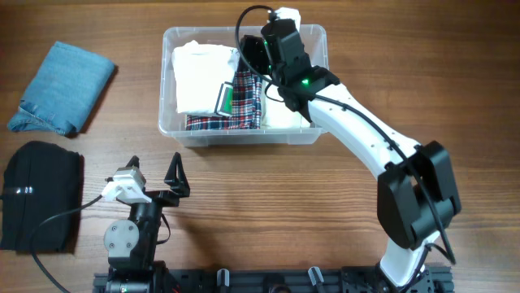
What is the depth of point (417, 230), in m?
0.478
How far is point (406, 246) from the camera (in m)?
0.487
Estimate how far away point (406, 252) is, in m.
0.544
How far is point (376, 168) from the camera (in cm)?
48.9
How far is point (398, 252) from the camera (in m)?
0.583
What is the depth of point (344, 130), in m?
0.535
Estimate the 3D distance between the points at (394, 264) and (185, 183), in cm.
40.8
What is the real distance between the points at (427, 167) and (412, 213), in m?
0.073
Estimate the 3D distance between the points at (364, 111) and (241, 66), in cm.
31.2
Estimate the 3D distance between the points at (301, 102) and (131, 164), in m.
0.376
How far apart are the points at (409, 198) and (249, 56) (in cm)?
43.0
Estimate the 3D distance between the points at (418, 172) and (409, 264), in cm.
16.9
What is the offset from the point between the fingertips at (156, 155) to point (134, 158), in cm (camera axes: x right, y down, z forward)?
-4.8, 0.5, 0.9
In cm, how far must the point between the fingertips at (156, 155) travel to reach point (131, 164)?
5.3
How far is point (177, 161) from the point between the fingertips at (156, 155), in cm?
5.7
